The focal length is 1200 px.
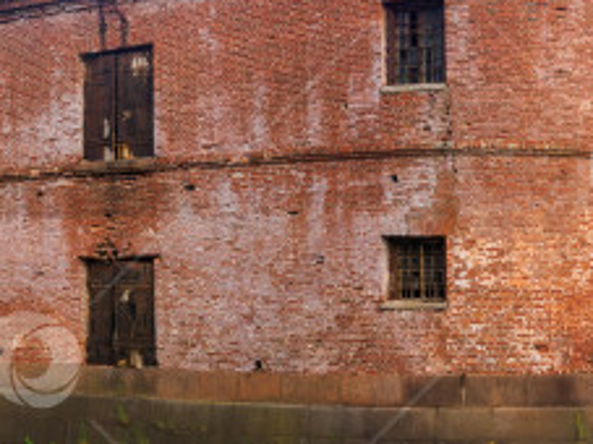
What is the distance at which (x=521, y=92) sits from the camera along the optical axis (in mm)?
13652

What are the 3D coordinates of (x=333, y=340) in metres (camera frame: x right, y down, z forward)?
(0.40, 1.36, 13.83)

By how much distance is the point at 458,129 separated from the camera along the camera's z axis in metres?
13.7

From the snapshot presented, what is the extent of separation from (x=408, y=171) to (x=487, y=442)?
123 inches

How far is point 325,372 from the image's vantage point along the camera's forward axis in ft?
45.3

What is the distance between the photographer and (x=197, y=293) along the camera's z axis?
14.7 m

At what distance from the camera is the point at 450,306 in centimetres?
1349

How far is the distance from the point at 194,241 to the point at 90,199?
1.67 metres

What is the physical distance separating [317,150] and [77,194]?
136 inches

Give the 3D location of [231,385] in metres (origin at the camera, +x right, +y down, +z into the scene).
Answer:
(-0.78, 1.91, 14.05)

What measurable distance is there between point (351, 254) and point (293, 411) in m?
1.95

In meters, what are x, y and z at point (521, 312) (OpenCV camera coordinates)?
(2.44, 0.98, 13.44)

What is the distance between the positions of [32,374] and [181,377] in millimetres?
2330

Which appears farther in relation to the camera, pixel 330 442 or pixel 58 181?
pixel 58 181

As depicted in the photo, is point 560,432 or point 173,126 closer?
point 560,432

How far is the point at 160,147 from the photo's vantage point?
15060 millimetres

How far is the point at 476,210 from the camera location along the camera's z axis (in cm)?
1356

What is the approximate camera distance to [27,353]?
616 inches

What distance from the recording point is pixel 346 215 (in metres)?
13.9

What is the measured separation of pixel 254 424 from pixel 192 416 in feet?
2.65

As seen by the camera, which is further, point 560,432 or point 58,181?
point 58,181
